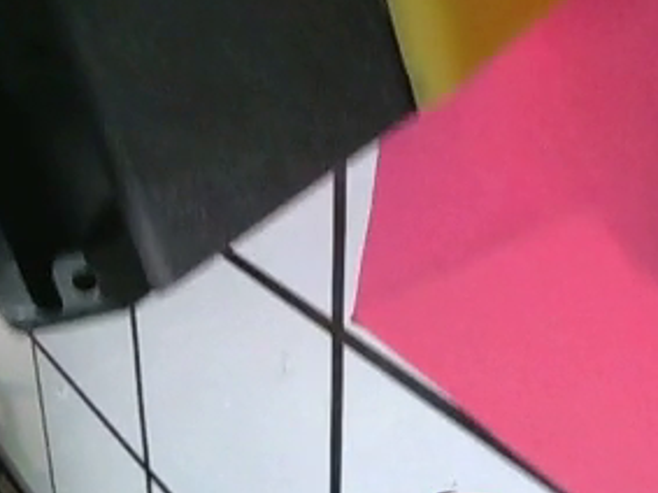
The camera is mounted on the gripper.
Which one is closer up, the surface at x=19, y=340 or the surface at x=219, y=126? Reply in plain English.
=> It's the surface at x=219, y=126.
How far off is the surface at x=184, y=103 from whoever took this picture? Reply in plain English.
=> Its depth is about 8.5 centimetres.
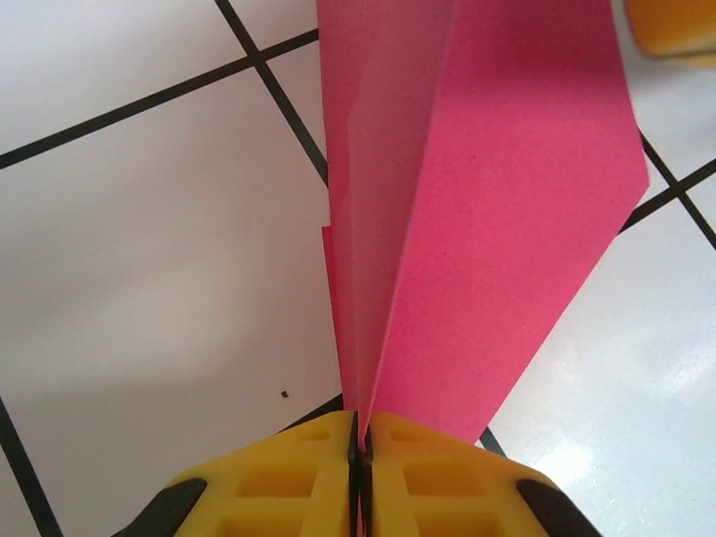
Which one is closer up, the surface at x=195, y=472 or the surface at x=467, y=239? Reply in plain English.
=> It's the surface at x=195, y=472.
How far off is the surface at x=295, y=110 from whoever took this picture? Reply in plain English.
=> Its depth is about 13.2 centimetres.
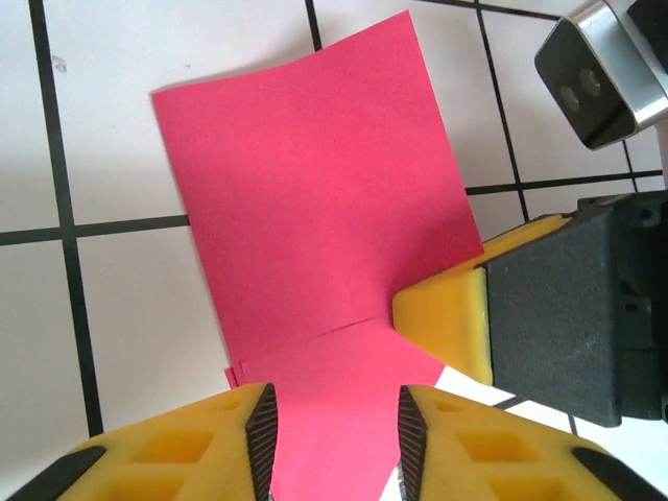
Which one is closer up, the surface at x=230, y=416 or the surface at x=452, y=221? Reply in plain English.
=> It's the surface at x=230, y=416.
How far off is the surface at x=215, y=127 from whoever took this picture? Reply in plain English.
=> Its depth is about 15.0 centimetres.
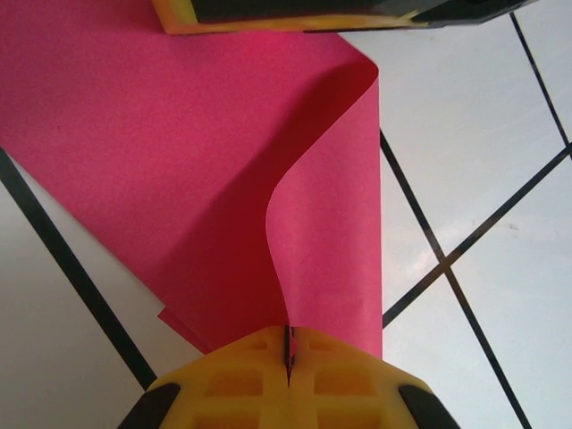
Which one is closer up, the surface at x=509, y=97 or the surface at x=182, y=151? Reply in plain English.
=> It's the surface at x=182, y=151.
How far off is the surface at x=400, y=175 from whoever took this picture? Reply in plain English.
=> Its depth is about 12.5 centimetres.
